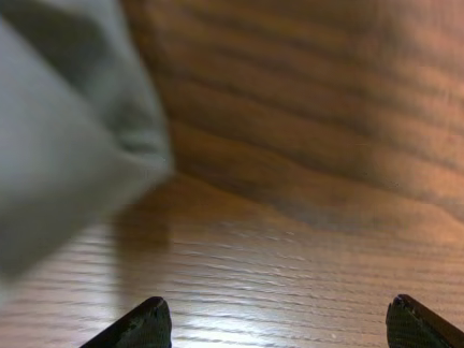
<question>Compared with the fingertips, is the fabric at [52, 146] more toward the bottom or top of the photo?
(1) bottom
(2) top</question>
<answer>(2) top</answer>
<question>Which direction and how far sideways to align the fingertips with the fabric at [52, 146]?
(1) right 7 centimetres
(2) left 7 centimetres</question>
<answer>(2) left 7 centimetres</answer>
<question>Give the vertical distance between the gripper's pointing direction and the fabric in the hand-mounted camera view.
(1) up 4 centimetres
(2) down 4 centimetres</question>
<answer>(1) up 4 centimetres</answer>
